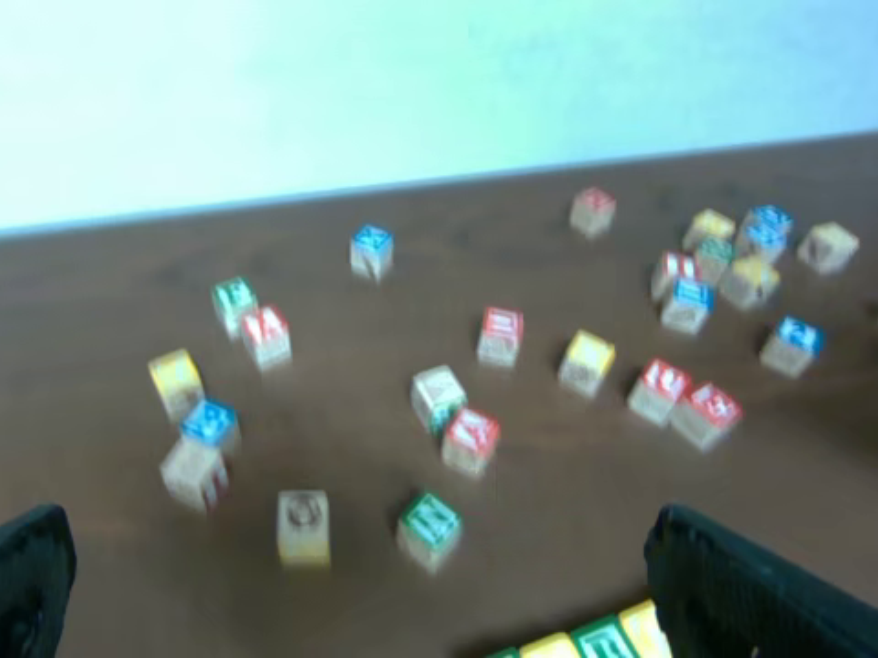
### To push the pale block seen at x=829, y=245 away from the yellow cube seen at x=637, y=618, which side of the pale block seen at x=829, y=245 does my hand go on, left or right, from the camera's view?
left

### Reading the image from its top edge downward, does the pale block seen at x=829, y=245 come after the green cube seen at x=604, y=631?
no

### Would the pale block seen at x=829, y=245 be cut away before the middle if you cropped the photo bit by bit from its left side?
no

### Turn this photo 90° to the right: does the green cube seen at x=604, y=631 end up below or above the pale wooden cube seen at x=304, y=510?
below

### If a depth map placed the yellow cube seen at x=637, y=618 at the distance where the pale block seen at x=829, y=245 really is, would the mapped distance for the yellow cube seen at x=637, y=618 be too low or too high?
too high

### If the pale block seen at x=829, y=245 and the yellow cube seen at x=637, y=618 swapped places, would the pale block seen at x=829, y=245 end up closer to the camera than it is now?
yes

